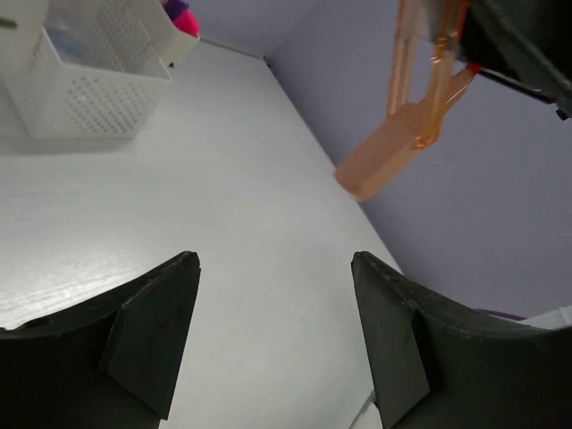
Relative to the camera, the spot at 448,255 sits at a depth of 30in.
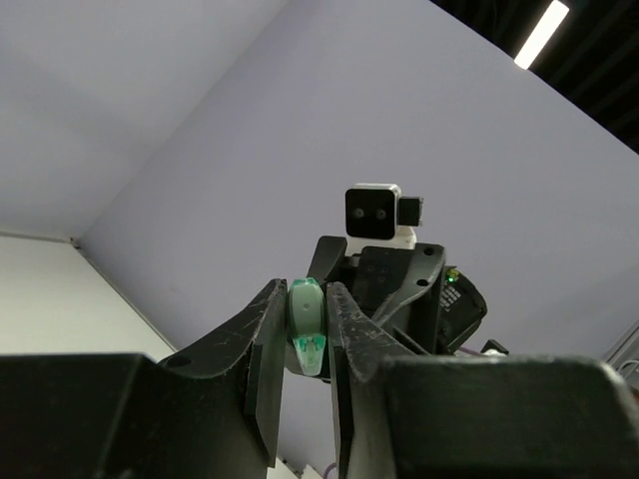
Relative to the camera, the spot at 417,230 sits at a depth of 32in.
